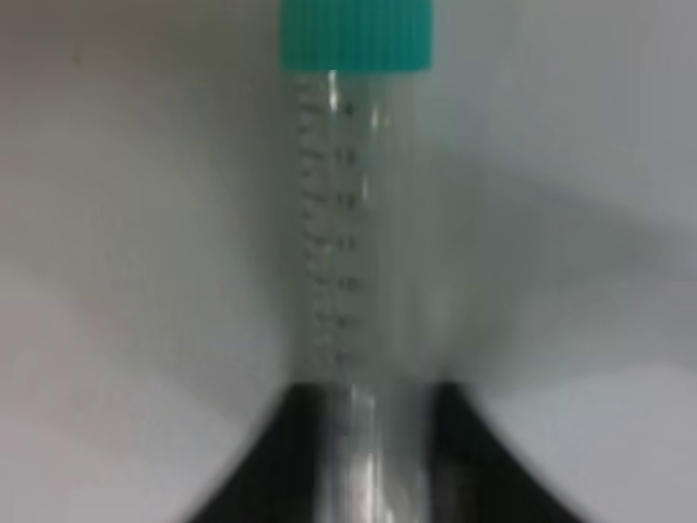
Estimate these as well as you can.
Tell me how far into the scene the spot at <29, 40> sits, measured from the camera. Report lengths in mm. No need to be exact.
Approx. 102 mm

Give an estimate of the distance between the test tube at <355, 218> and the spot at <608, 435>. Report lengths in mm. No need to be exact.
Approx. 61 mm

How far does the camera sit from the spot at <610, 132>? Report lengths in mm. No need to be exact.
Approx. 104 mm

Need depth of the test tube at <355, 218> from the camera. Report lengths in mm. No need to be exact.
Approx. 110 mm

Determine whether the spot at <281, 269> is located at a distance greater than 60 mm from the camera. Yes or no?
Yes

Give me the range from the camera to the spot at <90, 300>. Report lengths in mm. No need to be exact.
Approx. 116 mm

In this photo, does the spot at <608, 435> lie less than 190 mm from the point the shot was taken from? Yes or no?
Yes

